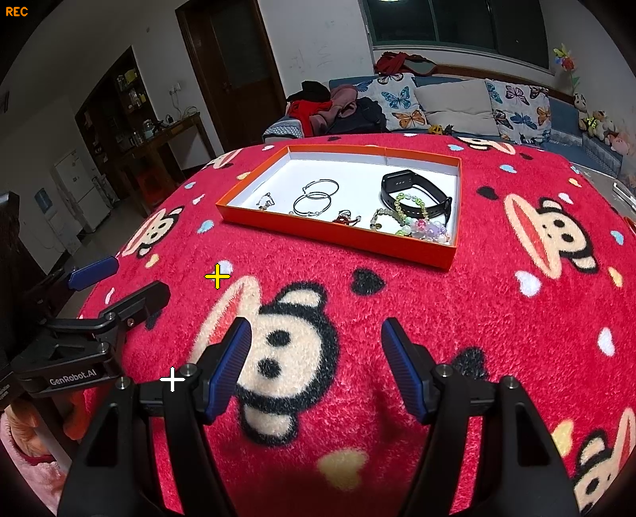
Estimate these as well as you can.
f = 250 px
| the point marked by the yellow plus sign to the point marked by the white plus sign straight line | 20 centimeters |
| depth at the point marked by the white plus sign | 6 centimeters |
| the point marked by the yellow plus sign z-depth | 26 centimeters |
